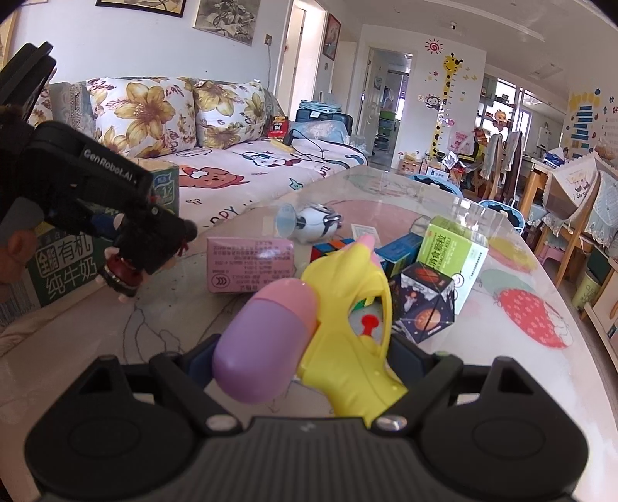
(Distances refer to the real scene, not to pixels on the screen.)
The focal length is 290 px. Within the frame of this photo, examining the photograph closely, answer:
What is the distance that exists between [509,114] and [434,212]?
482.6cm

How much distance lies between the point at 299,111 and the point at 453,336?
204.6 centimetres

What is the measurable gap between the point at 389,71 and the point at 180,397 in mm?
5473

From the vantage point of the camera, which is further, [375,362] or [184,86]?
[184,86]

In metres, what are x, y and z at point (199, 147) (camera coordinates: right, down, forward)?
(-0.519, -0.589, 1.220)

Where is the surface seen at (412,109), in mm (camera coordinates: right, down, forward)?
(1516, -2340, 3520)

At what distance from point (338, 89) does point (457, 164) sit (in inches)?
77.66

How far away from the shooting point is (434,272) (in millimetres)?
238

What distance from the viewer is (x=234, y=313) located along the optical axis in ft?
0.79

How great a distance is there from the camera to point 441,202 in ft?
2.41

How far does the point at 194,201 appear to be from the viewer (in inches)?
27.54

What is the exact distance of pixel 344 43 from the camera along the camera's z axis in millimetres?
3066

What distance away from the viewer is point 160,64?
1.03 meters

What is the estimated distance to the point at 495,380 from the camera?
0.220 feet

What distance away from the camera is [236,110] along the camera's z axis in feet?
4.11

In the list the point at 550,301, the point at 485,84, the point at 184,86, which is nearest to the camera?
the point at 550,301

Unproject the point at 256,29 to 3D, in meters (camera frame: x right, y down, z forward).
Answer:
(-0.358, -1.689, 1.468)

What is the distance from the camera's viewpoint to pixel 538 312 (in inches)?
12.40

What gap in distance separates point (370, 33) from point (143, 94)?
401.9 centimetres

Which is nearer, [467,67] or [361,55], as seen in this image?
[467,67]

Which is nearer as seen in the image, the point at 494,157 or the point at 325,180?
the point at 325,180

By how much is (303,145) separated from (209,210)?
103.6cm

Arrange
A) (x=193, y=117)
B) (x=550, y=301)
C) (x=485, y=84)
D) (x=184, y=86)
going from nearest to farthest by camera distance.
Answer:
(x=550, y=301) < (x=184, y=86) < (x=193, y=117) < (x=485, y=84)
